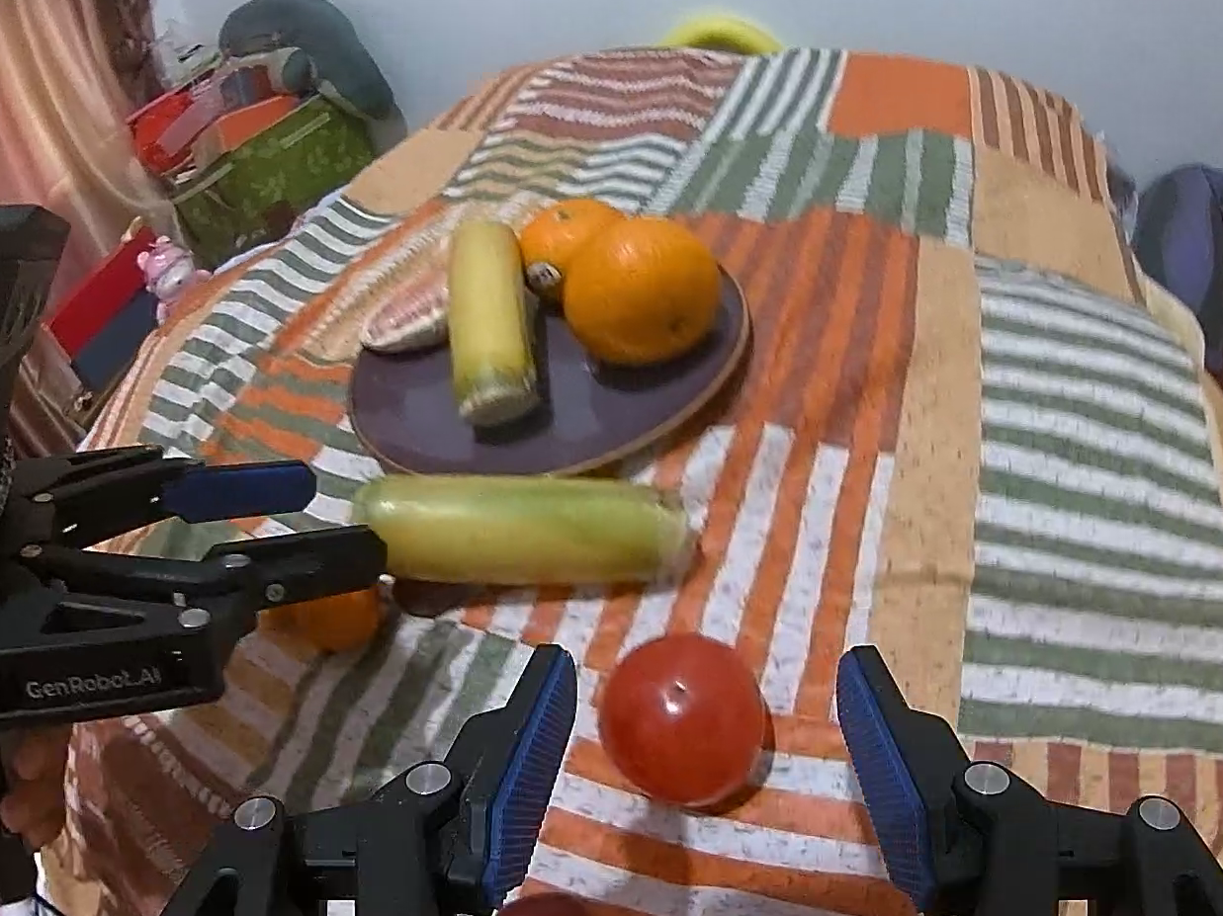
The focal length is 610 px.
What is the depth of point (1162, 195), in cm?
86.9
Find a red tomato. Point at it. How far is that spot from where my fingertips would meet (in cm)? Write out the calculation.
Where the fingertips would meet: at (708, 682), depth ≈ 12.9 cm
Red tomato: at (678, 707), depth ≈ 15.0 cm
Forward = object depth − fingertip depth = 15.0 − 12.9 = 2.1 cm
Right of the fingertips ≈ -0.7 cm
Down from the fingertips ≈ 1.3 cm
Distance = √(forward² + right² + down²) = √(2.1² + (-0.7)² + 1.3²) = 2.6 cm
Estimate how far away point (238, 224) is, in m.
1.08
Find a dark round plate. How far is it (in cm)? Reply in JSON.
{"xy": [596, 413], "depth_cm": 25.3}
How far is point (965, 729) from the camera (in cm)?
16.8
